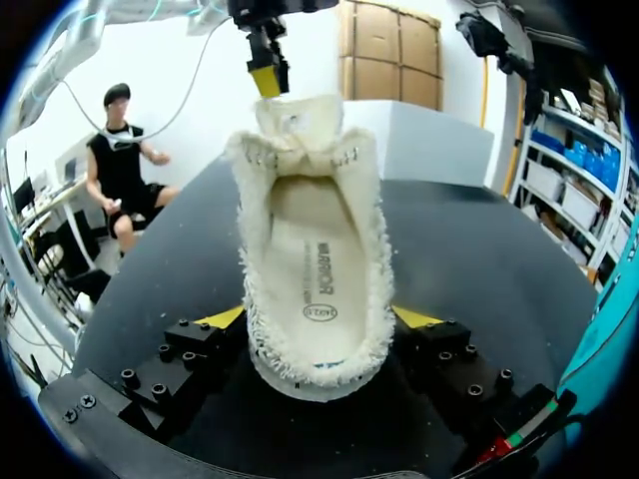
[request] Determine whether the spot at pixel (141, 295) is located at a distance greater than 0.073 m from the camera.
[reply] yep
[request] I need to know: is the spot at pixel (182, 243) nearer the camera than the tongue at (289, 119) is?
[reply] nope
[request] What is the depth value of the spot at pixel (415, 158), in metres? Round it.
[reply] 0.34 m
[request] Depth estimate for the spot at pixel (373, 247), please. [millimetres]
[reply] 106 mm
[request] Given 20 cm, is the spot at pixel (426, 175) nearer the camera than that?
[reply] nope
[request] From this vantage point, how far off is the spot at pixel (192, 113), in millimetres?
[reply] 1164 mm
